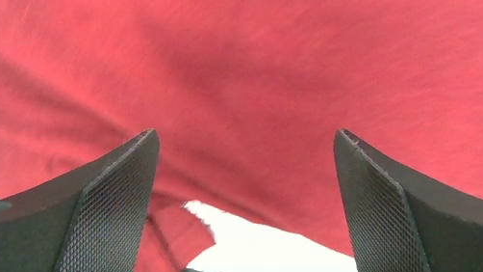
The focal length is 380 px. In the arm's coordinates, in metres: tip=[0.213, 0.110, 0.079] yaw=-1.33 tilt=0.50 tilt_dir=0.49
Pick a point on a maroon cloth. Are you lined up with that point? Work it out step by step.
Maroon cloth: pixel (242, 5)
Spot straight below the gripper: (263, 77)
Gap right in the picture ≈ -0.011 m
Gap up in the picture ≈ 0.040 m
Picture right, in the arm's axes = (cos(yaw), sin(yaw)) = (cos(-1.33), sin(-1.33)) = (0.238, -0.971)
Picture up, in the arm's axes = (-sin(yaw), cos(yaw)) = (0.971, 0.238)
Move = gap right * picture right + gap up * picture up = -0.011 * (0.238, -0.971) + 0.040 * (0.971, 0.238) = (0.036, 0.020) m
New position = tip + move = (0.213, 0.110) + (0.036, 0.020) = (0.249, 0.130) m
Distance to move = sqrt(0.036^2 + 0.020^2) = 0.041 m
Lined up (within 0.02 m)? 0.041 >= 0.02, so no
